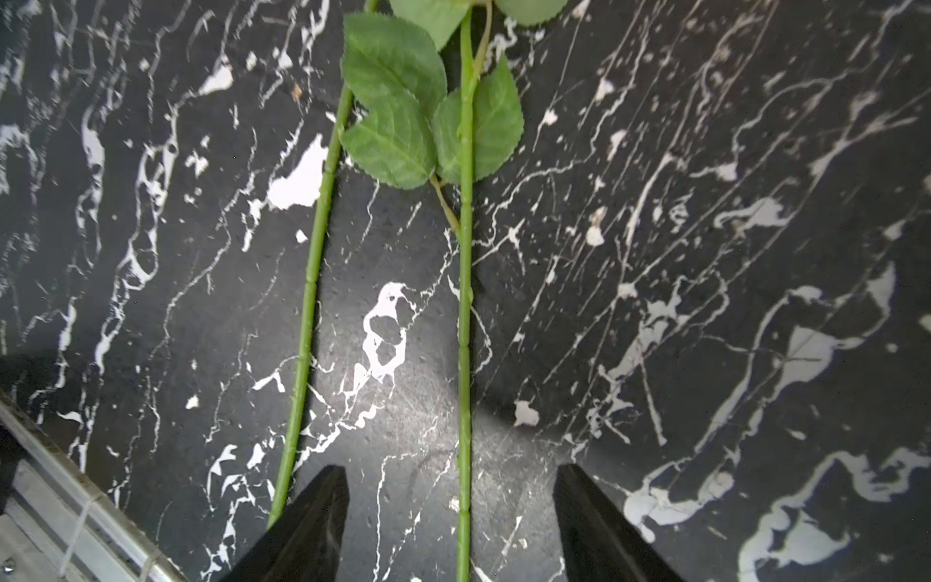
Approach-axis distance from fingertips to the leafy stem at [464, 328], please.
approx. 5.7 centimetres
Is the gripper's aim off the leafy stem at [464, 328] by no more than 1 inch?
yes
